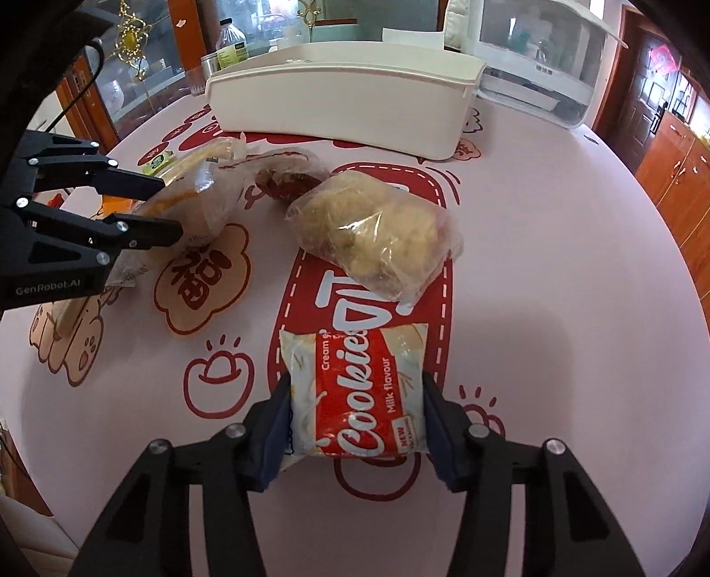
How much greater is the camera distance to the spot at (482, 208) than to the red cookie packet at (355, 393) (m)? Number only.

0.093

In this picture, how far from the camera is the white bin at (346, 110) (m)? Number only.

0.211

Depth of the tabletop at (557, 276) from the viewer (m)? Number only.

0.156

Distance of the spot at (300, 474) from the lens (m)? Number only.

0.101

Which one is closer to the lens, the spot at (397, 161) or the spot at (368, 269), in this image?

spot at (368, 269)

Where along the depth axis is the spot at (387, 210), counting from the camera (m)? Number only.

0.143

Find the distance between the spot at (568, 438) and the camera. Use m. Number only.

0.099

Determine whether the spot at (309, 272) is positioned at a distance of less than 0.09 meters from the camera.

No.

